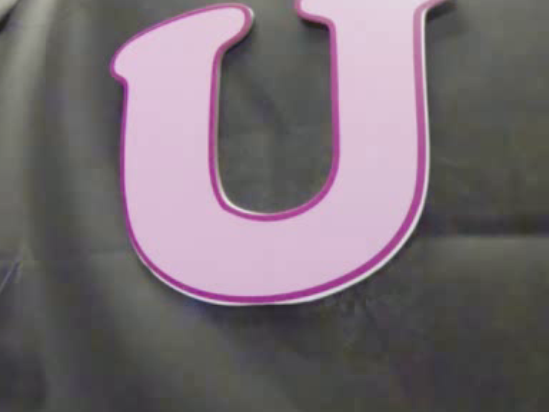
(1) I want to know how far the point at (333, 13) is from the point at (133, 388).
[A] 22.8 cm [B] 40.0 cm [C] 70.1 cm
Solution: B
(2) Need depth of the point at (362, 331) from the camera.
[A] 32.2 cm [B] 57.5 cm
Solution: A
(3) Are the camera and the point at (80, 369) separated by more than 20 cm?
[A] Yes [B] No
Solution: A
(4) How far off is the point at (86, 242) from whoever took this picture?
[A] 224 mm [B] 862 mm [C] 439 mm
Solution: C
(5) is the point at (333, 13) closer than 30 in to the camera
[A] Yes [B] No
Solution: A
